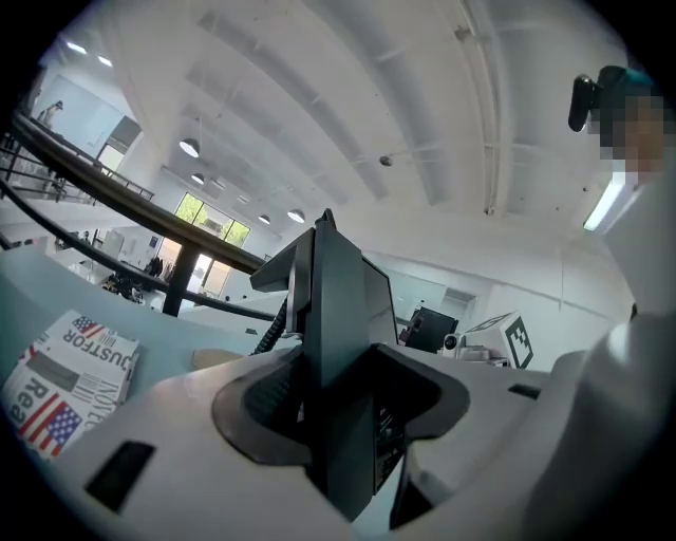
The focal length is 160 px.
* **pixel (207, 193) distance from viewpoint:** 4.7 m
* **pixel (330, 317) to pixel (467, 261) dist:** 3.5 m
* **pixel (467, 261)-pixel (289, 329) closer to camera:** pixel (289, 329)
* **pixel (425, 174) or pixel (319, 352) nearer camera:** pixel (319, 352)
* **nearer to lens (pixel (431, 133) / pixel (330, 317)):** pixel (330, 317)
